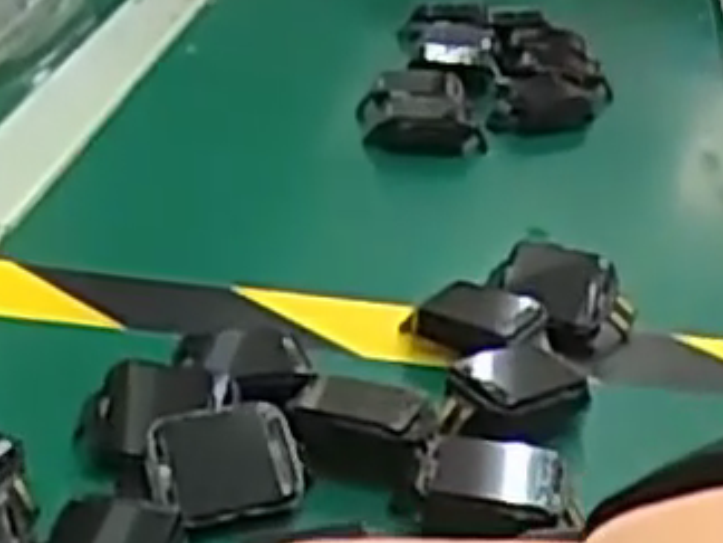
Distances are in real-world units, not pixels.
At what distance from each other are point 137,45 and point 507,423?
0.443m

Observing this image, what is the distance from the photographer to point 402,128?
2.131 ft

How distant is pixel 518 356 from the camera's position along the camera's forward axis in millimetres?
465

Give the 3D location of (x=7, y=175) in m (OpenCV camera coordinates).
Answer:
(-0.168, -0.046, 0.715)

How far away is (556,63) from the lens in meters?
0.737

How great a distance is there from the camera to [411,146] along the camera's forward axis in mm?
654

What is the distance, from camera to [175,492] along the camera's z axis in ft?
1.306

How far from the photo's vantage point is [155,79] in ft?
2.511

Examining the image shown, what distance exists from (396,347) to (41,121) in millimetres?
310

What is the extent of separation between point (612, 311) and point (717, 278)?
533mm

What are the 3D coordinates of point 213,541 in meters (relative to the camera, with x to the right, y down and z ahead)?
(-0.040, 0.072, 0.397)

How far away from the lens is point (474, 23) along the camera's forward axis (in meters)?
0.769

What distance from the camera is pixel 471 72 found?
0.713 meters

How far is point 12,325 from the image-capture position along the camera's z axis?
501mm

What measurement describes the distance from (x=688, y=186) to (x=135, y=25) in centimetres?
37.7

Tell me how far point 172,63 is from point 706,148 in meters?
0.378

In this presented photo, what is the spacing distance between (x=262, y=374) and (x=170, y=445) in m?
0.052

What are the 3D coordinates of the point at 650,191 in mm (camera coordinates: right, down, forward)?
(190, -53, 967)
